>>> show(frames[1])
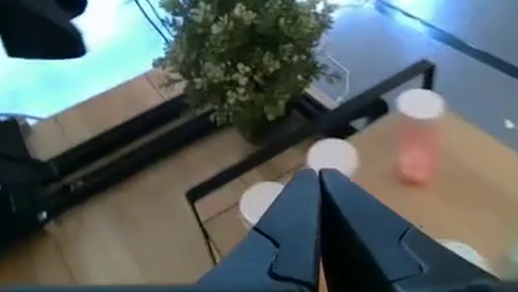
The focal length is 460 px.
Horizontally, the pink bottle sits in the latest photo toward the right.
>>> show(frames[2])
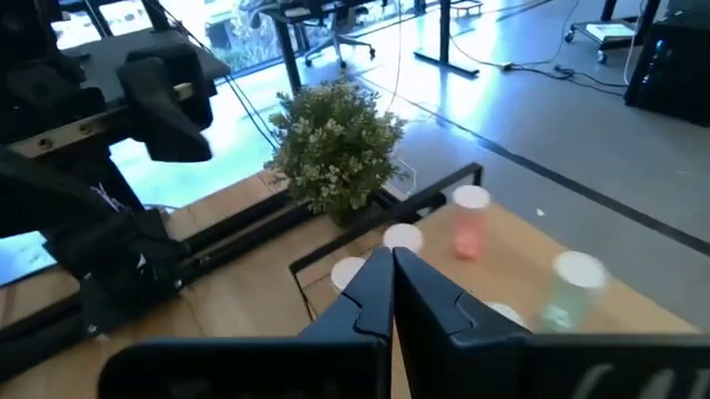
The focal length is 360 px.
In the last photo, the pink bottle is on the right.
